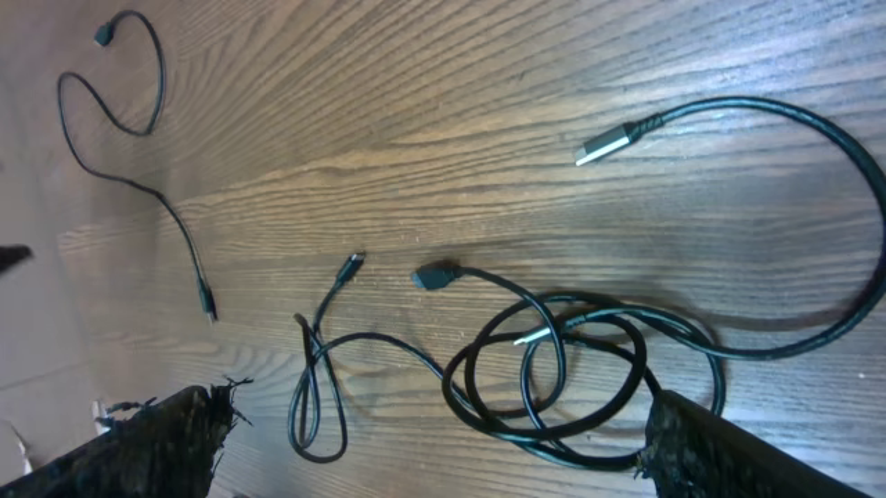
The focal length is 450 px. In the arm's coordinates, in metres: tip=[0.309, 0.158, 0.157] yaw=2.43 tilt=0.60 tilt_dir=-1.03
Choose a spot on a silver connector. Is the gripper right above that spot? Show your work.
Silver connector: pixel (607, 143)
Where the gripper would land: (619, 248)
Gap right in the image: about -0.010 m
Gap up in the image: about 0.052 m
Image right, in the arm's axes = (cos(yaw), sin(yaw)) = (cos(2.43), sin(2.43)) = (-0.757, 0.653)
Image up, in the arm's axes = (-sin(yaw), cos(yaw)) = (-0.653, -0.757)
Move = gap right * image right + gap up * image up = -0.010 * (-0.757, 0.653) + 0.052 * (-0.653, -0.757) = (-0.026, -0.046) m
New position = tip + move = (0.309, 0.158) + (-0.026, -0.046) = (0.283, 0.112) m
Length of the move = sqrt((-0.026)^2 + (-0.046)^2) = 0.053 m
Lined up (within 0.02 m)? 0.053 >= 0.02, so no
